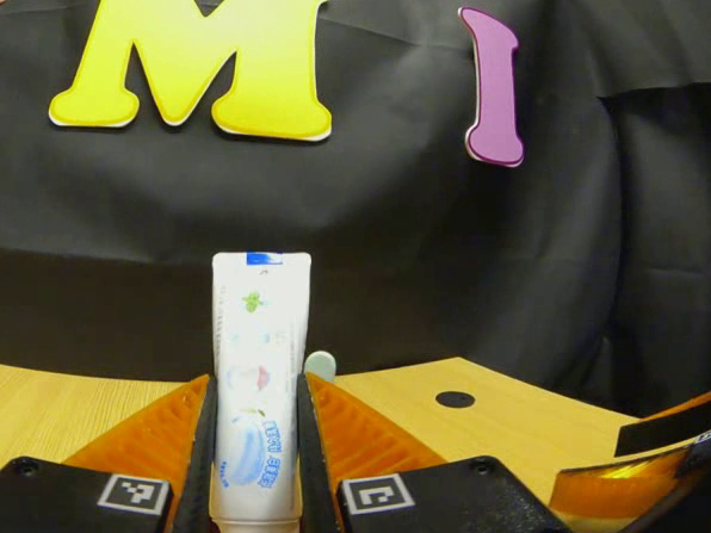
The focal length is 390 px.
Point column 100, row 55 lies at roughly 29.1 cm from the camera.
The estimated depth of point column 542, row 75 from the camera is 58.1 cm.
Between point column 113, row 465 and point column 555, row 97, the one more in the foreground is point column 113, row 465.
